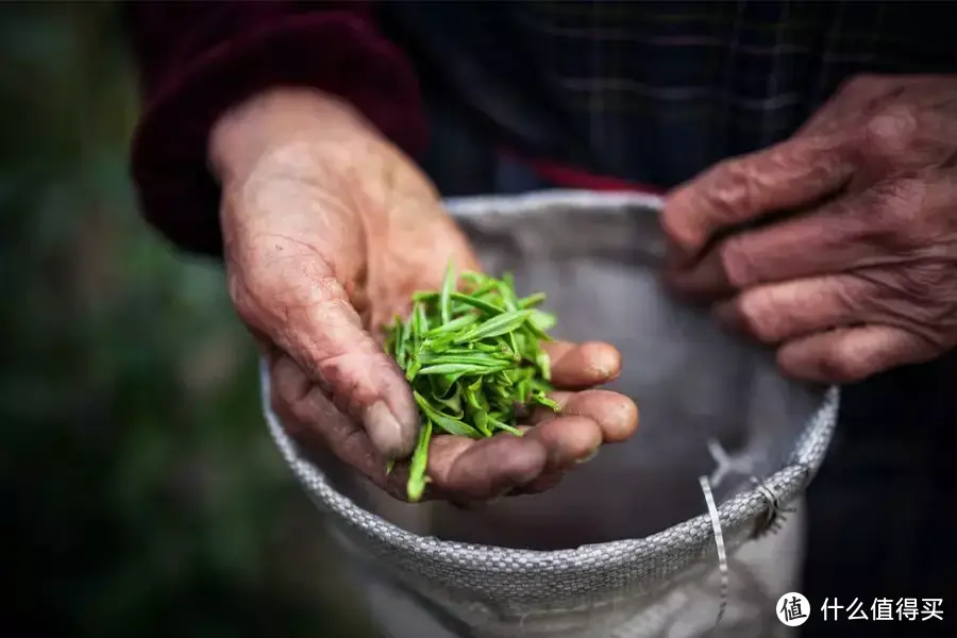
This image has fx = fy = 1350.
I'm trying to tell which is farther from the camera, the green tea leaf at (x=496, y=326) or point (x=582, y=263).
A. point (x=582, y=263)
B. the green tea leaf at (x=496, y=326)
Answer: A
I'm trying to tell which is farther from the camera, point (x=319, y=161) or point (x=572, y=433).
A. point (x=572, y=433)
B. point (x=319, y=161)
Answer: B
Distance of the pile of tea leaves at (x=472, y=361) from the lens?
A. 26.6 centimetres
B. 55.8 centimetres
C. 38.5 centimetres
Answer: C
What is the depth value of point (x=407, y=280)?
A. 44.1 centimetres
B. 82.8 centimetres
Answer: A
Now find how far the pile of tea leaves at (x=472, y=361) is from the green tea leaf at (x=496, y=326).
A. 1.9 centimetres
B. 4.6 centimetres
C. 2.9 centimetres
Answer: A
